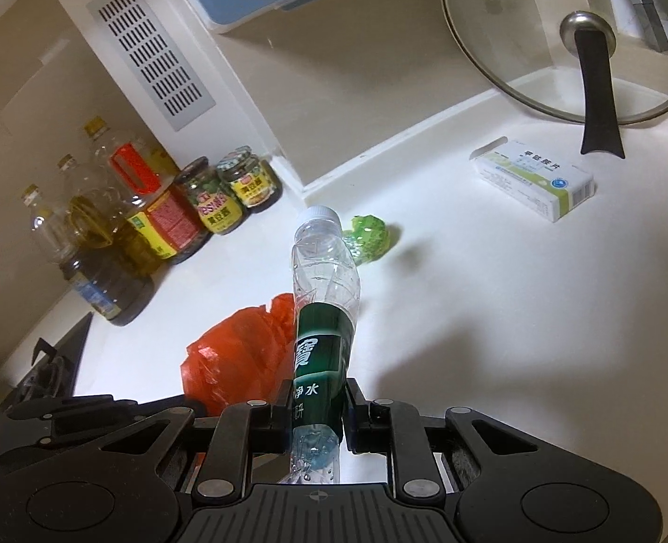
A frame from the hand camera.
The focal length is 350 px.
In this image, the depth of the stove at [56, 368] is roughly 0.516 metres.
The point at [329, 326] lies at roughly 0.130 metres from the camera.
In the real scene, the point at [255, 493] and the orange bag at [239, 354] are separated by 0.189 metres, point to point.
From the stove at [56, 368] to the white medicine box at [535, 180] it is 0.828 metres.
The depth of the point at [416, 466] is 0.062 metres.
